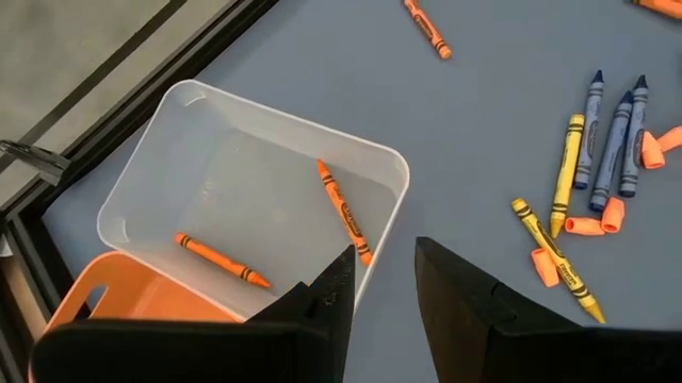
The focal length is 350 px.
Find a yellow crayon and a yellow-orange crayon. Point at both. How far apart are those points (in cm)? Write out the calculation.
Yellow crayon: at (577, 123), depth ≈ 24.6 cm
Yellow-orange crayon: at (422, 21), depth ≈ 29.0 cm
Difference across the image ≈ 13.9 cm
Depth difference = 29.0 - 24.6 = 4.4 cm
Straight-line distance = √(difference across the image² + depth difference²) = √(13.9² + 4.4²) = 14.6 cm
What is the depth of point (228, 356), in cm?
3.5
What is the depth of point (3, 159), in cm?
32.6
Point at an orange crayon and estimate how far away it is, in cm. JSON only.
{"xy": [185, 240], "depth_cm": 28.3}
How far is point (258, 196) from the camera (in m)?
0.287
